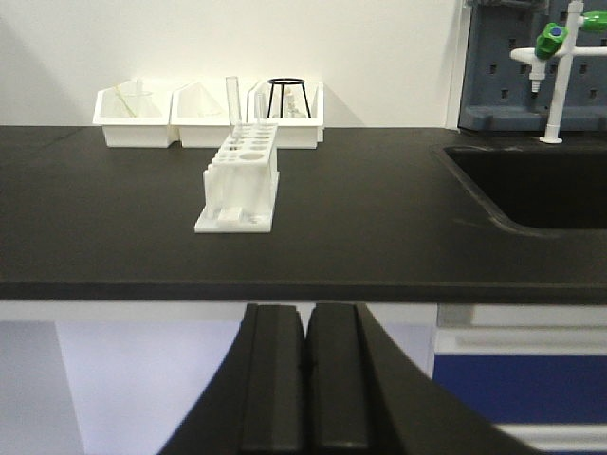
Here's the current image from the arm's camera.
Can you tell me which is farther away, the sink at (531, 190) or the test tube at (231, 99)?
The sink
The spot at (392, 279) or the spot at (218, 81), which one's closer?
The spot at (392, 279)
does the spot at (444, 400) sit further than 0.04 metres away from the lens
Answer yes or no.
Yes
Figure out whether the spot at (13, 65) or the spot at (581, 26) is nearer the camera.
The spot at (581, 26)
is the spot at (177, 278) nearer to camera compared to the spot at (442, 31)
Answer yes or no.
Yes
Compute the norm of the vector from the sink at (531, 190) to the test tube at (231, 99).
0.676 metres
